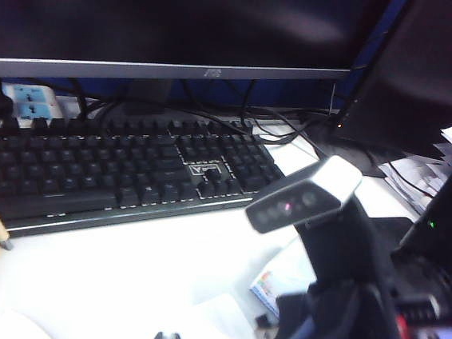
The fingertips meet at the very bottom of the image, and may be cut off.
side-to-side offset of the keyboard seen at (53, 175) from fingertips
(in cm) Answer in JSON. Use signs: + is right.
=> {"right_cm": -14.3}
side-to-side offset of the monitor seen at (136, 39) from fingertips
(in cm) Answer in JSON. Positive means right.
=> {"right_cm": -5.6}
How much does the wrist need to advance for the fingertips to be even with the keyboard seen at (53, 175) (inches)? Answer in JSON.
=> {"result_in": 10.3}
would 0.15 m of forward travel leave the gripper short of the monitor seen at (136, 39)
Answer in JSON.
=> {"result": true}
